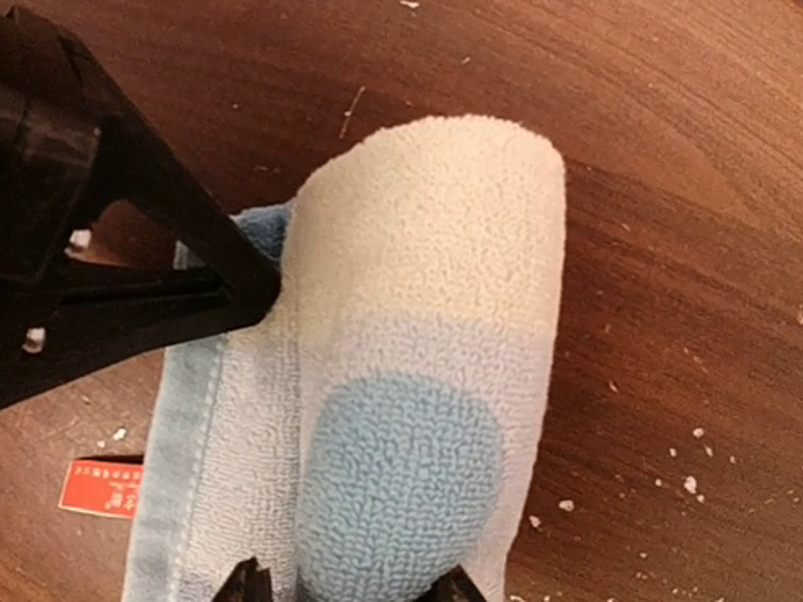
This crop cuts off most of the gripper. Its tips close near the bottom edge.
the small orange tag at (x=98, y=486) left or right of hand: left
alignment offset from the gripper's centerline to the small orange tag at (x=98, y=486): 2.9 inches left, then 1.1 inches down
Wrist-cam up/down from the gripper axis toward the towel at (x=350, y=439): up
